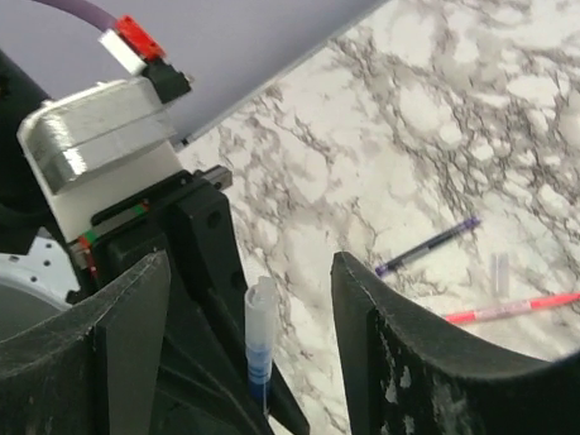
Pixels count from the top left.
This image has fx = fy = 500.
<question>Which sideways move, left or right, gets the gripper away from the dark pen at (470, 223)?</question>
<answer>left</answer>
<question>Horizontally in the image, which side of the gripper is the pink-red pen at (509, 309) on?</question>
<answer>right</answer>
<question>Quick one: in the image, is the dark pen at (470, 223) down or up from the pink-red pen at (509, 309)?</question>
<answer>up</answer>
